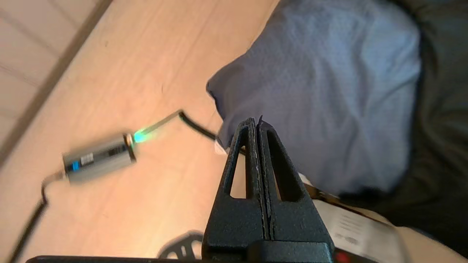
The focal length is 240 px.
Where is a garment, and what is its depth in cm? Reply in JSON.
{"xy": [324, 76], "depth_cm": 32.8}
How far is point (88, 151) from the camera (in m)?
0.856
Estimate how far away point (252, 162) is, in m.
0.098
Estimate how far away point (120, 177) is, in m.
0.869
